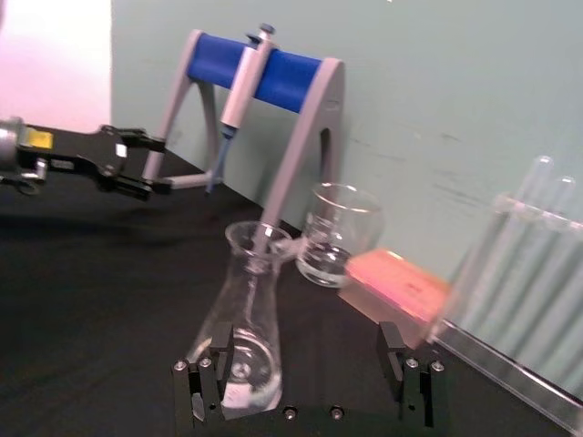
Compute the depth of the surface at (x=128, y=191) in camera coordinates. 39.1 centimeters.
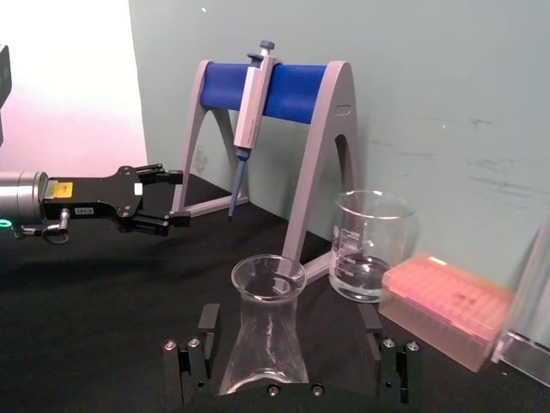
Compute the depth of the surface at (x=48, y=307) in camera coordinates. 38.6 centimeters.
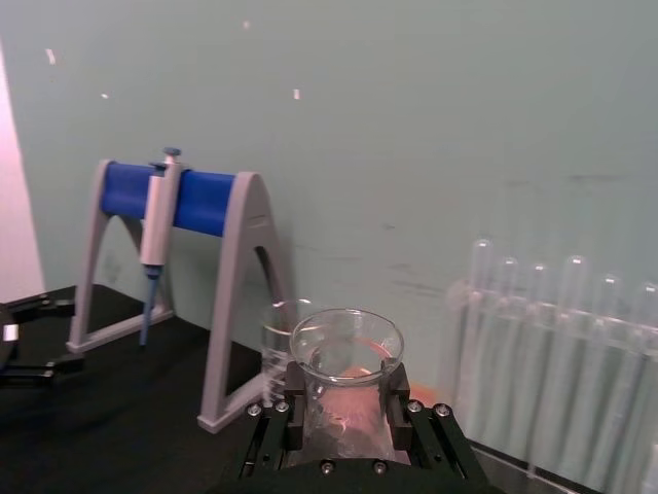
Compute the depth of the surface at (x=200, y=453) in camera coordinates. 40.7 centimeters.
